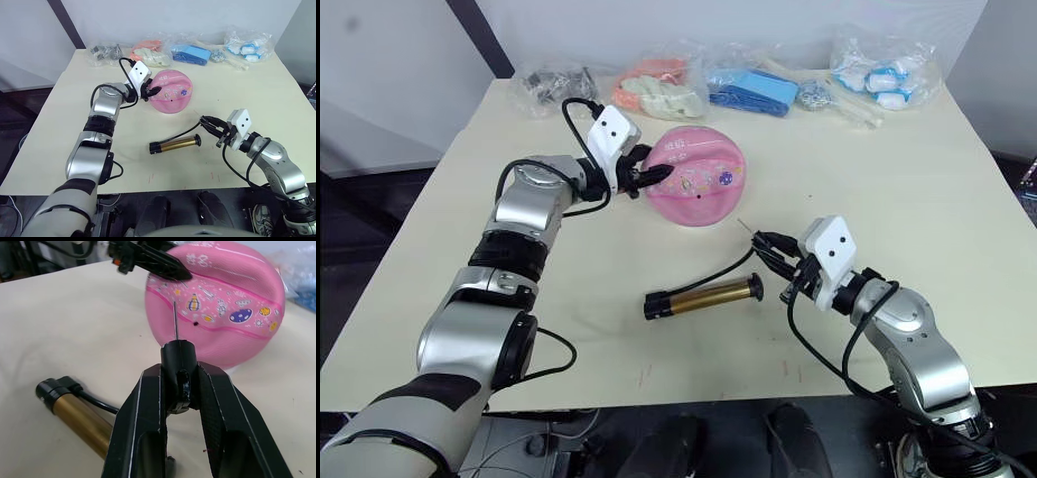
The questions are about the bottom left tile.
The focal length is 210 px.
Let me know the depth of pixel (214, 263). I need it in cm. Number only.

22.5

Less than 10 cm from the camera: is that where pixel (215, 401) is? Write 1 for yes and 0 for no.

1

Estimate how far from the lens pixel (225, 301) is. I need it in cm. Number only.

22.6

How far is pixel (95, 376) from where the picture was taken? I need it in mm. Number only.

275

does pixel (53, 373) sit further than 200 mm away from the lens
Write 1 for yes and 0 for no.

1

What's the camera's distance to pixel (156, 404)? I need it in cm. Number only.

6.5

